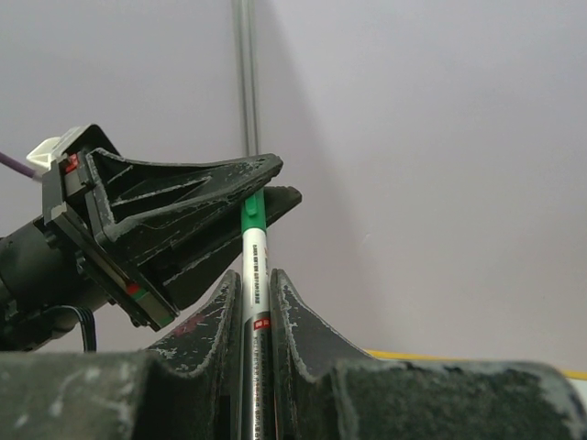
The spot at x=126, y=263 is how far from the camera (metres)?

around 0.165 metres

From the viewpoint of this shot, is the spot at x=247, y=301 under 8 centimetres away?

no

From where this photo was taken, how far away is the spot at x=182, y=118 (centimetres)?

around 74.1 centimetres

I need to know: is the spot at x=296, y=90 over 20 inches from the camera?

yes

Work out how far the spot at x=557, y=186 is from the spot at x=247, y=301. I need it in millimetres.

around 623 millimetres

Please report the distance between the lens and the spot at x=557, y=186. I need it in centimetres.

around 59.3 centimetres

